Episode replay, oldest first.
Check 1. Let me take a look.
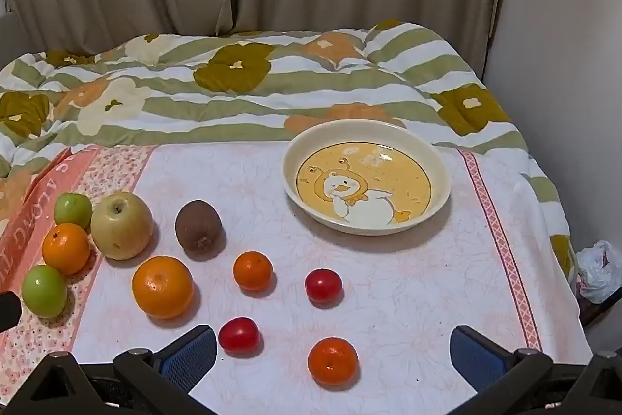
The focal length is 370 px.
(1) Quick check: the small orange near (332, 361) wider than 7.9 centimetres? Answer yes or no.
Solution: no
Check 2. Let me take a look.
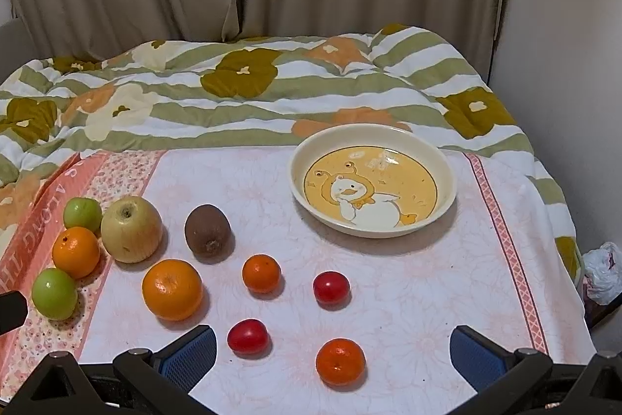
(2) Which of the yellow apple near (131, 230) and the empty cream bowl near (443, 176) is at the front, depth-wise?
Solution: the yellow apple
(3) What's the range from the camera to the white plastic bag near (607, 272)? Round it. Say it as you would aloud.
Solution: sixty-seven centimetres
